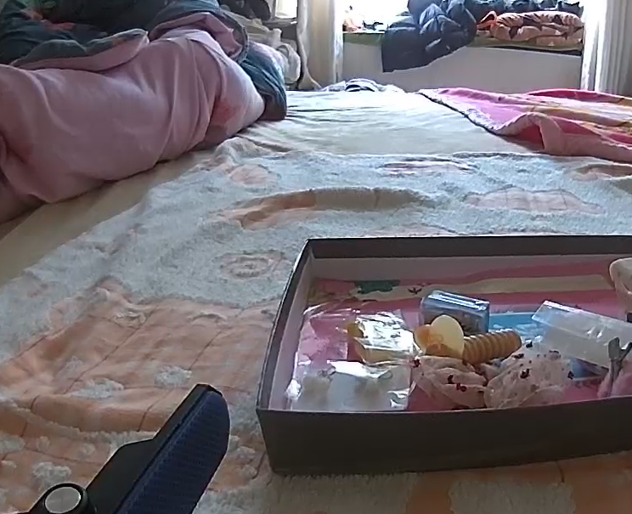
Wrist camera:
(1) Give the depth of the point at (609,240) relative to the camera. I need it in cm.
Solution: I'd say 40.5 cm.
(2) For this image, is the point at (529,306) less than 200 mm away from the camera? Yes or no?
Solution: no
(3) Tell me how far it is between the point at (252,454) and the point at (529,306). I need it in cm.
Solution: approx 23.7 cm
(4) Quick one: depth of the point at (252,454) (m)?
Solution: Close to 0.256 m.
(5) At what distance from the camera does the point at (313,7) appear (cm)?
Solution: Somewhere near 248.8 cm.
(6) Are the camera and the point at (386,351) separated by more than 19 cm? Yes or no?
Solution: yes
